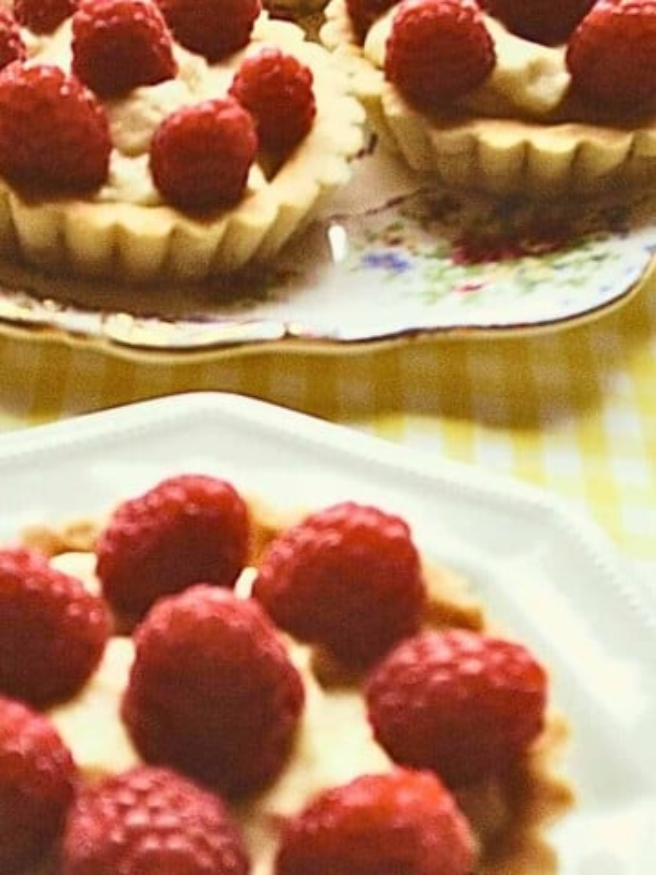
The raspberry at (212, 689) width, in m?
The raspberry at (212, 689): about 0.019m.
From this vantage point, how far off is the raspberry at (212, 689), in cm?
That's 30.5cm.
